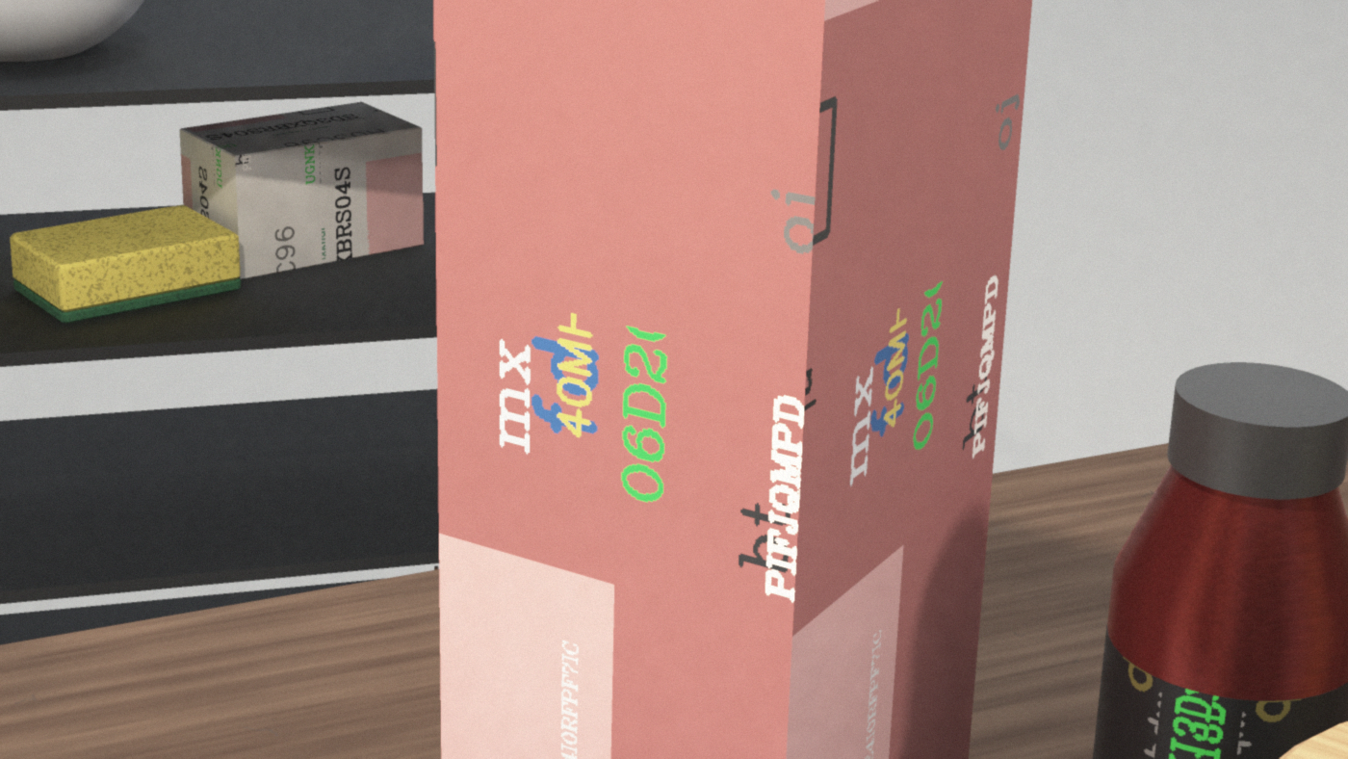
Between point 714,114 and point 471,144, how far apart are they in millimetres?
46

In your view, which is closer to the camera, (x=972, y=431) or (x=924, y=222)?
(x=924, y=222)

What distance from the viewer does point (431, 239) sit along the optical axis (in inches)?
55.35

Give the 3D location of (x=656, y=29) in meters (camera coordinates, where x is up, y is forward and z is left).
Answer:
(0.052, 0.345, 0.003)

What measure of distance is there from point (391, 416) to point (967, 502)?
3.625ft

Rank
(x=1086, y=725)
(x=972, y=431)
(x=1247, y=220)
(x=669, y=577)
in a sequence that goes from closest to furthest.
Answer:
(x=669, y=577)
(x=972, y=431)
(x=1086, y=725)
(x=1247, y=220)

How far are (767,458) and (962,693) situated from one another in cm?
10.4

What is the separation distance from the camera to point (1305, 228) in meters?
3.375

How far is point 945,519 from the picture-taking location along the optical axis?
0.414m

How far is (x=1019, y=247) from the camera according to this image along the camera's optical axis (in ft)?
10.678

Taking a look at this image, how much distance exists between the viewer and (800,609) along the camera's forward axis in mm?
366

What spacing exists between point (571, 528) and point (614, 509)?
0.010 meters

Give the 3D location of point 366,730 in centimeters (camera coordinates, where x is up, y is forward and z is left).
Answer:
(-7.7, 50.9, 6.8)

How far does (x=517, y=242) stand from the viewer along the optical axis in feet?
1.215

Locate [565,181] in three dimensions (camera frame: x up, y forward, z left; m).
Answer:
(0.031, 0.362, 0.017)

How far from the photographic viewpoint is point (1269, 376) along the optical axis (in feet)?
1.317

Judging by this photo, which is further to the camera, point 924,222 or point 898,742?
point 898,742

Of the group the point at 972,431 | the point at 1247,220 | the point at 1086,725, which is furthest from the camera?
the point at 1247,220

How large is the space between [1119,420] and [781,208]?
2365 millimetres

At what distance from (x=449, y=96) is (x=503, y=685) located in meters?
0.104

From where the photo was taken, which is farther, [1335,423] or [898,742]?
[898,742]

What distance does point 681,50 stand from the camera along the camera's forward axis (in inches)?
13.53

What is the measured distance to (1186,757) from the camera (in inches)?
15.63
